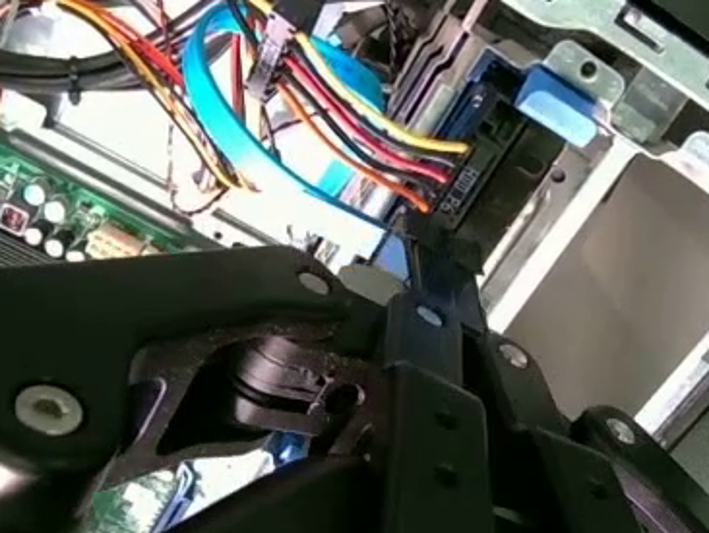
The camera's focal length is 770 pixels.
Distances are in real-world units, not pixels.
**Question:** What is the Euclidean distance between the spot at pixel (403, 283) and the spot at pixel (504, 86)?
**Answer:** 5.5 centimeters

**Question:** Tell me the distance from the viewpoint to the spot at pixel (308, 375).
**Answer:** 11.5 centimeters

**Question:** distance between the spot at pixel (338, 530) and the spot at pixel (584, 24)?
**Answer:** 10.7 centimeters

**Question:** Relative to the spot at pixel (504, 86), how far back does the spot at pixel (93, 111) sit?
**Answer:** 14.8 centimeters

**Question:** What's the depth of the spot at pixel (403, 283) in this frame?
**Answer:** 14.1 centimeters

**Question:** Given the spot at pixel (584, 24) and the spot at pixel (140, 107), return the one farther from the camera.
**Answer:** The spot at pixel (140, 107)

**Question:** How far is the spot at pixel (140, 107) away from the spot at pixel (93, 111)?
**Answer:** 1.9 centimeters

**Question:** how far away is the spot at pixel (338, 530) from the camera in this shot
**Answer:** 7.9 centimeters

